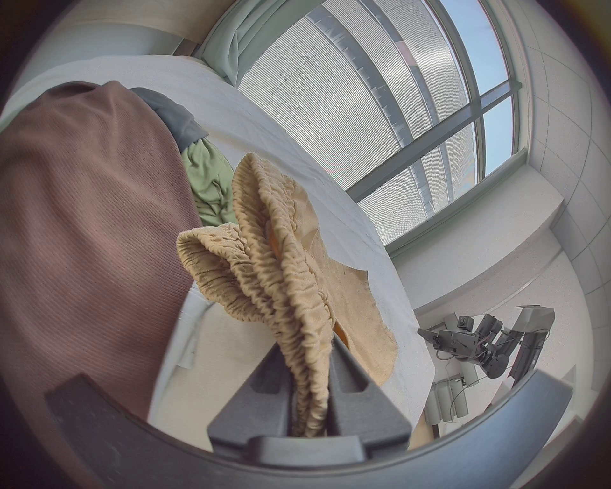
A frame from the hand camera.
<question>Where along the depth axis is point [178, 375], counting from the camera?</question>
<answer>about 3 inches</answer>
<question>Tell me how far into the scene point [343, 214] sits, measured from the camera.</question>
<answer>about 30 inches</answer>
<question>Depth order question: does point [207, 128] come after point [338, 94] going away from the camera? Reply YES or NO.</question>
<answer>NO</answer>
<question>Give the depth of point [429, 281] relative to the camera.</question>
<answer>about 65 inches</answer>
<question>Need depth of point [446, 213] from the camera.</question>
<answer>about 63 inches</answer>
